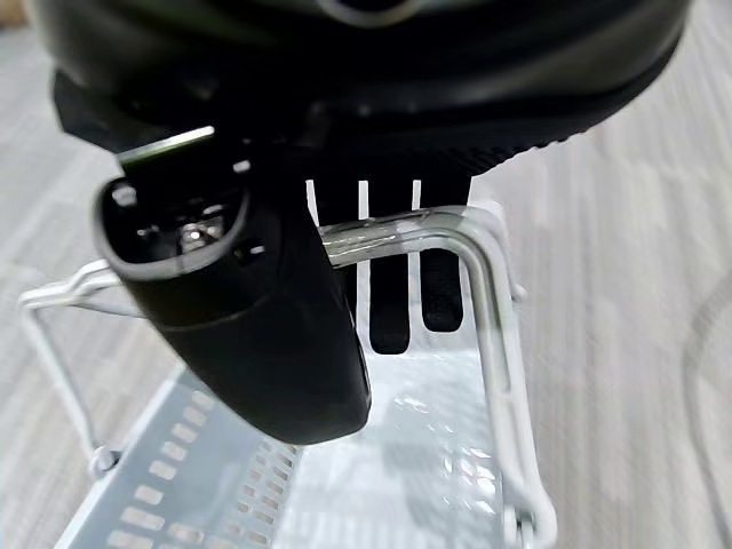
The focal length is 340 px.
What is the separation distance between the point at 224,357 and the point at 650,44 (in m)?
0.080

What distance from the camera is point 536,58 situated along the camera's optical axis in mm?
46

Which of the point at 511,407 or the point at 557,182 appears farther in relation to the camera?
the point at 557,182

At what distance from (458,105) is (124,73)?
4.5cm

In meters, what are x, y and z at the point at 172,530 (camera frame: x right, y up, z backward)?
(-0.152, -0.192, -0.269)

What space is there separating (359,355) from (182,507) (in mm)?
293

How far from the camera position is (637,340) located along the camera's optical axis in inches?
24.27

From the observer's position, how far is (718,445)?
0.520 meters

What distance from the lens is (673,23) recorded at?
0.048m

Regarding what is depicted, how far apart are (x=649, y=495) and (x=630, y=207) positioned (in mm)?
557

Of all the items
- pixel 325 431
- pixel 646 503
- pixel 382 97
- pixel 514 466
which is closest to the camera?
pixel 382 97

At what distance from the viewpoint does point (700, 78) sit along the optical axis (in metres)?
0.868

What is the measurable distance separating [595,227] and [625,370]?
1.016 ft

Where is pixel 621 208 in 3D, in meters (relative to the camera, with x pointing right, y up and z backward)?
(0.557, 0.167, -0.746)

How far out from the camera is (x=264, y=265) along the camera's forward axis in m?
0.053

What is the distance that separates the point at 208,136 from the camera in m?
0.051

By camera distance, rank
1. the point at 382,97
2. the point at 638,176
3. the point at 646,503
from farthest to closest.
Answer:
the point at 638,176, the point at 646,503, the point at 382,97

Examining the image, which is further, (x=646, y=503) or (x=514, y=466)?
(x=646, y=503)

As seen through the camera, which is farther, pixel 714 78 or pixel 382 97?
pixel 714 78

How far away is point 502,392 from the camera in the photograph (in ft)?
0.321

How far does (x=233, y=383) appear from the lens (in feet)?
0.211

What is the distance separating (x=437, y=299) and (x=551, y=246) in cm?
73.4

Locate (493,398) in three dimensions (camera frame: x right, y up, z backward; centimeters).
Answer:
(3.7, -3.2, -9.9)
